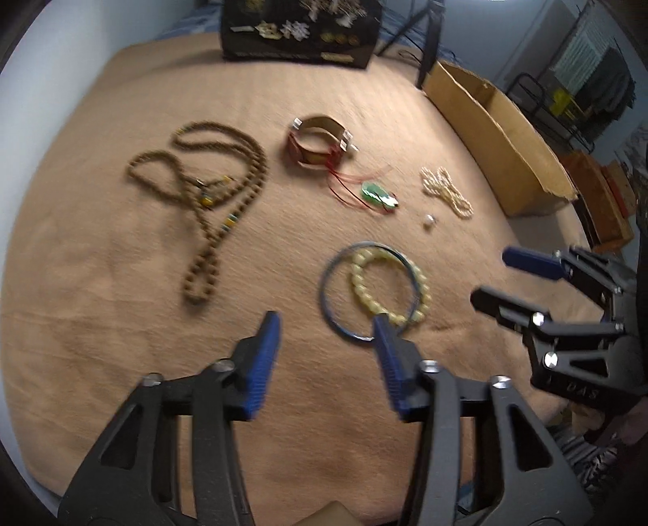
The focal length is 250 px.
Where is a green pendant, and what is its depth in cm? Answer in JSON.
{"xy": [374, 194], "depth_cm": 20.3}
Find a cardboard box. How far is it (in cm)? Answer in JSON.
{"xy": [529, 183], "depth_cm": 18.8}
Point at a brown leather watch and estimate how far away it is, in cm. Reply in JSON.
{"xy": [307, 158], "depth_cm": 19.6}
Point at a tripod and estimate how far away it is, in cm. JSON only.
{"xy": [428, 61], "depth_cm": 30.2}
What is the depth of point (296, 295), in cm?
16.3
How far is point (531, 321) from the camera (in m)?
0.095
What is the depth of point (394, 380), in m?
0.076
